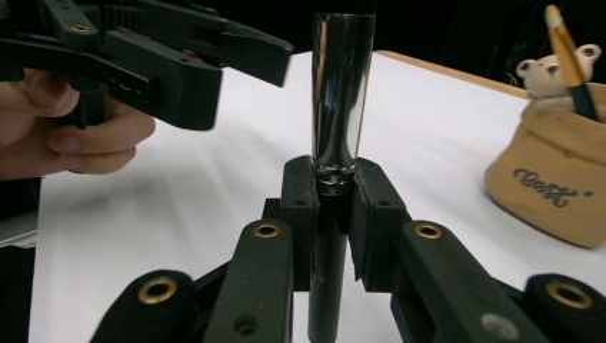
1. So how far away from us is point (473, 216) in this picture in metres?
0.211 m
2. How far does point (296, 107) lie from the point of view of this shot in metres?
0.363 m
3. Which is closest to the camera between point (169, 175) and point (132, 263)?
point (132, 263)
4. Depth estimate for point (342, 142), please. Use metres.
0.079 m
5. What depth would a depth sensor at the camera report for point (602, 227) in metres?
0.174 m
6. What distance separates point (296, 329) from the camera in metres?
0.149 m
